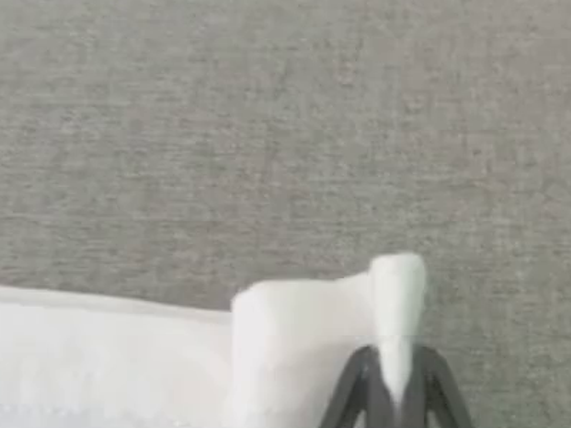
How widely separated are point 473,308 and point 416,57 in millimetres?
61

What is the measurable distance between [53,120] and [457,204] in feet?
0.281

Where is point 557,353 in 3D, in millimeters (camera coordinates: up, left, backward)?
(-23, -45, -111)

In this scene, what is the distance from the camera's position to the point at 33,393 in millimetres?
124

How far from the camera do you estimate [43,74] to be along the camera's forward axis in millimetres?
164

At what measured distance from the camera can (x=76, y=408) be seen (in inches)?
4.78

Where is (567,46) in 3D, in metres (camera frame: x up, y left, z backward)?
(0.036, -0.060, -0.147)

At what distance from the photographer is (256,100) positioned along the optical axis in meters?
0.151

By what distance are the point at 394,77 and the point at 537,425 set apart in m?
0.078

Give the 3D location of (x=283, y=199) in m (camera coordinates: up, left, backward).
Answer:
(0.003, 0.000, -0.136)

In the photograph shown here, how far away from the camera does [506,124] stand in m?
0.138

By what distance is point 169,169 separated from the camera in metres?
0.144

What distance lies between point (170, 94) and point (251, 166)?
27 millimetres

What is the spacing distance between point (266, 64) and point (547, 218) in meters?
0.069

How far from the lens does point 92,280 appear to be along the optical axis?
133 mm

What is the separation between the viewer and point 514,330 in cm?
11.4

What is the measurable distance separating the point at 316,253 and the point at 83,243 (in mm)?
44

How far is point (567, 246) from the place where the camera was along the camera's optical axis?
4.75 inches
